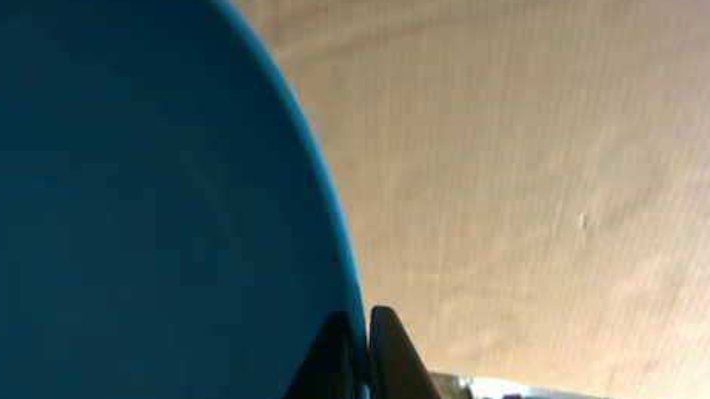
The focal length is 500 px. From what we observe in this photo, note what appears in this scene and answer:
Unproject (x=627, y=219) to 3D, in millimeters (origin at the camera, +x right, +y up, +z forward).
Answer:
(216, -16, 399)

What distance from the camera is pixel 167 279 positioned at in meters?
0.138

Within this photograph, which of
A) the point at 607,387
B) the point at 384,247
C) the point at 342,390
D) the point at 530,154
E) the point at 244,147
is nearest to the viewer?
the point at 342,390

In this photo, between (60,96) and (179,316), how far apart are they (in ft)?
0.223

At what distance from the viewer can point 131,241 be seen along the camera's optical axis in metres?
0.138

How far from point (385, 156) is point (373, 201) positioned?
0.045 metres

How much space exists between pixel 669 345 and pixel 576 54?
0.286m

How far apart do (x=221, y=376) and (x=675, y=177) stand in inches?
14.52

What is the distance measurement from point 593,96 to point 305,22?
0.712ft

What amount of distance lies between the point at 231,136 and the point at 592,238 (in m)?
0.370

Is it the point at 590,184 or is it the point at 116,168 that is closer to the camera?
the point at 116,168

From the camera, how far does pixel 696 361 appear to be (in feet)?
1.498

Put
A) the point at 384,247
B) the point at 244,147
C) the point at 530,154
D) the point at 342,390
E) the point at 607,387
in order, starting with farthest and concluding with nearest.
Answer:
1. the point at 607,387
2. the point at 384,247
3. the point at 530,154
4. the point at 244,147
5. the point at 342,390

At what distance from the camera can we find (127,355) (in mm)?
144

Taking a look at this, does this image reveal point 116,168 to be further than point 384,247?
No

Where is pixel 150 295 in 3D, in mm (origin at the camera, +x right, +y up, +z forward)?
(-57, -26, 140)

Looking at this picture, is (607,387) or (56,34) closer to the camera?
(56,34)

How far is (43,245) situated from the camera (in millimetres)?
145

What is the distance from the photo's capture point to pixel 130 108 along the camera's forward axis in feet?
0.423

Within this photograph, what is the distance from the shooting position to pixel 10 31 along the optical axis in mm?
128

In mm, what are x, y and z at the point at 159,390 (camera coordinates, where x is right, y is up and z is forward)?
(-55, -54, 143)

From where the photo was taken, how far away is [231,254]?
13.1 centimetres

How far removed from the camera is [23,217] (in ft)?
0.473
